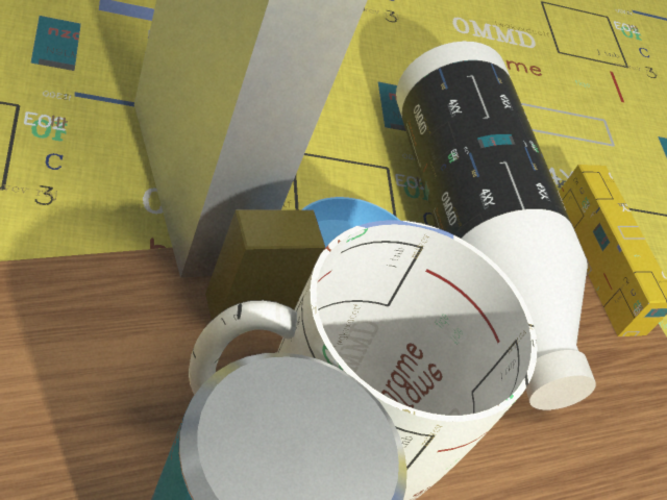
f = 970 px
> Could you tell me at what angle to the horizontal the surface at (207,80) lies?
90°.
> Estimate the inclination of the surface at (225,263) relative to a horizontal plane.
90°.
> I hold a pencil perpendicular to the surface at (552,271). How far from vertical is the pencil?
25°.
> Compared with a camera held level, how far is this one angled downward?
47°.
